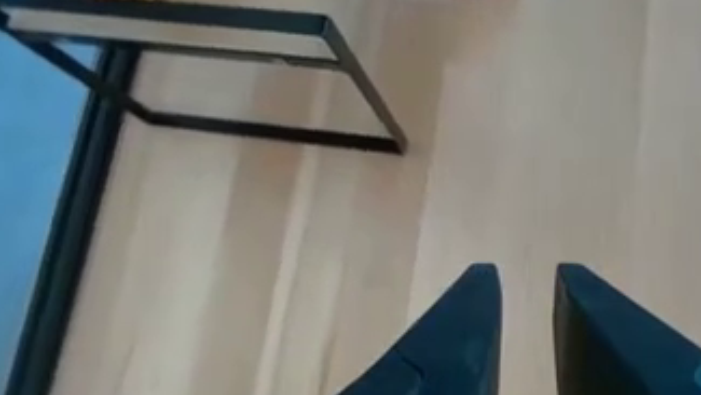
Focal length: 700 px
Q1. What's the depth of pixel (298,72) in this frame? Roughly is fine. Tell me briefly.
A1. Close to 53 centimetres.

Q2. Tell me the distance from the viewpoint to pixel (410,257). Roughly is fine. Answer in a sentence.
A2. Pixel (410,257) sits about 47 centimetres away.

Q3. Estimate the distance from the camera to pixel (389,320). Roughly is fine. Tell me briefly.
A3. Somewhere near 47 centimetres.

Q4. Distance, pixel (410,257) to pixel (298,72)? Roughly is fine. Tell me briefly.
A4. Just about 17 centimetres.

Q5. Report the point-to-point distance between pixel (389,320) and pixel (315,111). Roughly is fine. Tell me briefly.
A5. About 16 centimetres apart.

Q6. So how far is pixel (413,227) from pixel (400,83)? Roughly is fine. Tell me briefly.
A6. Estimated: 11 centimetres.

